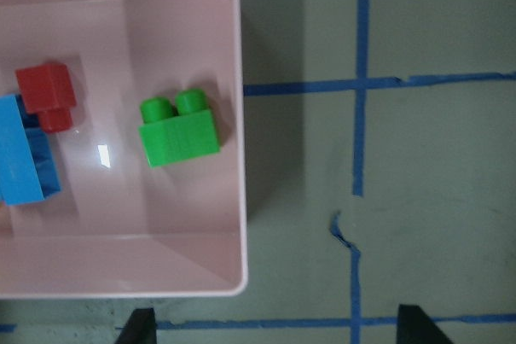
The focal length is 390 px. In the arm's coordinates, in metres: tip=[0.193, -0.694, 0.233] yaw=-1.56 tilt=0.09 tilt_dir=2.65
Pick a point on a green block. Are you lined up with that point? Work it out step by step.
Green block: at (179, 133)
Where the gripper would land: (267, 194)
Error right in the picture: about -0.075 m
Error up in the picture: about 0.062 m
Picture right, in the arm's axes = (cos(yaw), sin(yaw)) = (cos(-1.56), sin(-1.56)) = (0.011, -1.000)
Picture up, in the arm's axes = (-sin(yaw), cos(yaw)) = (1.000, 0.011)
Move = error right * picture right + error up * picture up = -0.075 * (0.011, -1.000) + 0.062 * (1.000, 0.011) = (0.061, 0.076) m
Goal = tip + move = (0.193, -0.694) + (0.061, 0.076) = (0.254, -0.618) m
Length of the move = sqrt(0.061^2 + 0.076^2) = 0.097 m
Lined up (within 0.02 m)? 0.097 >= 0.02, so no
